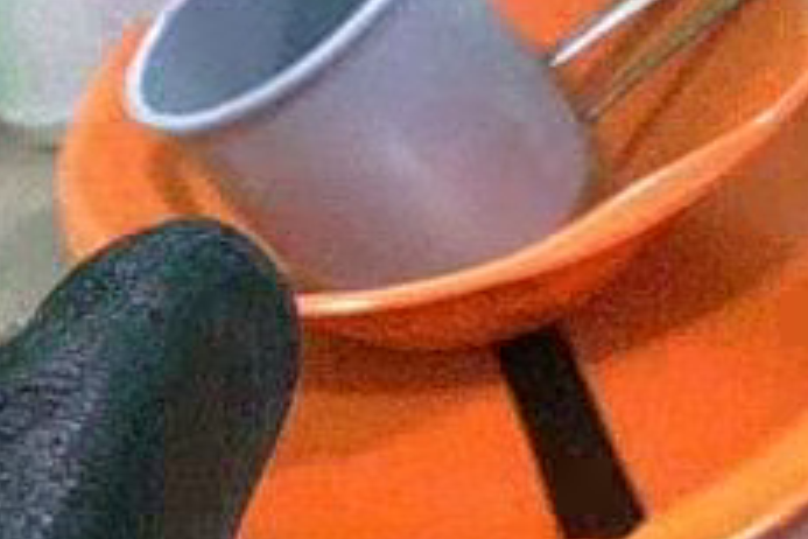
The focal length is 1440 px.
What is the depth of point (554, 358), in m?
0.319
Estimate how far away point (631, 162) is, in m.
0.333
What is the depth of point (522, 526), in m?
0.280
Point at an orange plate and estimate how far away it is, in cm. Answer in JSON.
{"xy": [785, 327], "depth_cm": 30.7}
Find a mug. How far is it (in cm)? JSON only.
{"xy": [334, 64], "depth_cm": 27.8}
